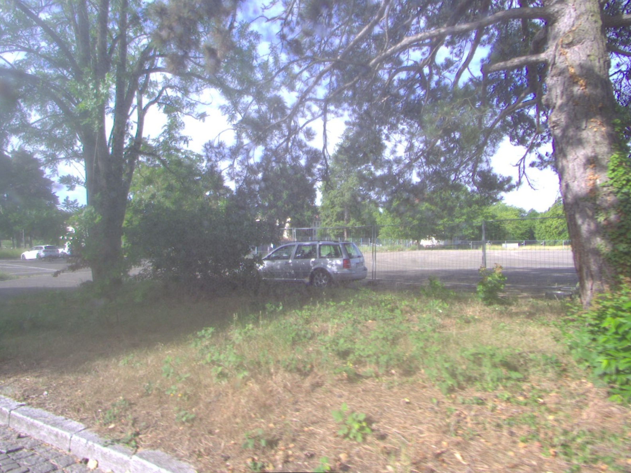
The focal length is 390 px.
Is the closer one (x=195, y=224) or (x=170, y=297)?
(x=195, y=224)

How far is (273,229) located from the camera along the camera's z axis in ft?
31.1

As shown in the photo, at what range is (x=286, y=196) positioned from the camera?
10417 mm

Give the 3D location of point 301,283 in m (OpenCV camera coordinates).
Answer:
(-0.43, 1.38, 11.74)

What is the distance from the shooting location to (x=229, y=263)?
9.09 metres

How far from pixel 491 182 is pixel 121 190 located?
1000cm

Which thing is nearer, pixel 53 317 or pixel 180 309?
pixel 53 317

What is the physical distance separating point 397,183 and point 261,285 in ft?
17.6

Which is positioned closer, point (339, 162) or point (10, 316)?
point (10, 316)

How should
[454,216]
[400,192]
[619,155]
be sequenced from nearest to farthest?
1. [619,155]
2. [400,192]
3. [454,216]

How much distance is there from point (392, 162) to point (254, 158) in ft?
20.6

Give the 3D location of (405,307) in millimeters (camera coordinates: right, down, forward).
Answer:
(1591, 1219, 6961)

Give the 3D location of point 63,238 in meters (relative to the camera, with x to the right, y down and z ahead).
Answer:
(-3.28, 0.02, 4.86)

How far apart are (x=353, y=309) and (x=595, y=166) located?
12.6 feet

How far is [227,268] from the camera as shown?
9.36 metres

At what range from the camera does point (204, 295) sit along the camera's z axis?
29.3ft

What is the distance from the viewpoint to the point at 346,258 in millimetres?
11213

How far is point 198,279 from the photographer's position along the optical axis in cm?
937

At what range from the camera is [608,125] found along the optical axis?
5.08 m

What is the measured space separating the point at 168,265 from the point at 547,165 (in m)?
10.7

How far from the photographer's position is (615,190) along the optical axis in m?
4.74

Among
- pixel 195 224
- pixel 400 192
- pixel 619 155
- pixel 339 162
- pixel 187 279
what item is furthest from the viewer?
pixel 400 192

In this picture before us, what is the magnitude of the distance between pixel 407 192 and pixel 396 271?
25.0ft
